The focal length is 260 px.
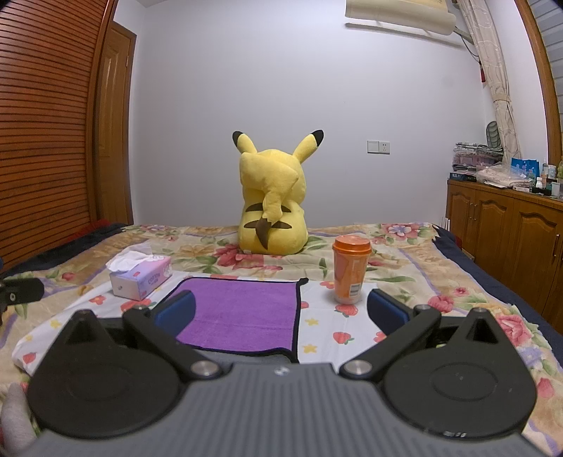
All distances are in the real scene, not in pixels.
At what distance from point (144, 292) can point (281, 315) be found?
308mm

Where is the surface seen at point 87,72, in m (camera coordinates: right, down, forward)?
(-0.841, -0.682, 0.721)

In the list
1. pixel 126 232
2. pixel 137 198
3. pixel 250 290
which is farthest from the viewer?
pixel 137 198

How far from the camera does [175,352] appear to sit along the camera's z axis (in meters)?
0.06

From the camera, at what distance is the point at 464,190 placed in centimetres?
144.4

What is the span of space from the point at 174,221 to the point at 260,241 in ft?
4.52

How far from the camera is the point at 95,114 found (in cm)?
83.1

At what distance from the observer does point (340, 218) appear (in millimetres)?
1837

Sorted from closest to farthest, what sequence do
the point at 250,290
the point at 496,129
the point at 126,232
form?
the point at 250,290, the point at 126,232, the point at 496,129

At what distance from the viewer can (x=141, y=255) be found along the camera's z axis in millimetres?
582

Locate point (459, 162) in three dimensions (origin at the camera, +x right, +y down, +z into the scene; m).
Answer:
(1.287, -0.498, 1.546)

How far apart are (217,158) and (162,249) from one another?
3.557ft

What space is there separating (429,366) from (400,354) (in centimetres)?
1.1

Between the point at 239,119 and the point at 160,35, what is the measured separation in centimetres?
114.1

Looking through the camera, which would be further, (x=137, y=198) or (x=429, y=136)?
(x=137, y=198)

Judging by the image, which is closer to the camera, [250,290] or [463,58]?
[250,290]

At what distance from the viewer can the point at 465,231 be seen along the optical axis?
4.771 ft

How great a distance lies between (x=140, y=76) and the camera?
5.438ft

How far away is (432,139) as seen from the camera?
161.2cm

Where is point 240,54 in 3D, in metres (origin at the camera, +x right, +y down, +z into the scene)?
(-0.311, -1.297, 1.582)

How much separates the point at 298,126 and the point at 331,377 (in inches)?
71.47

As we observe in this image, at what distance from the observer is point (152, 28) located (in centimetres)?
153.5

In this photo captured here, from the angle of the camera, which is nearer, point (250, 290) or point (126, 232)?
point (250, 290)
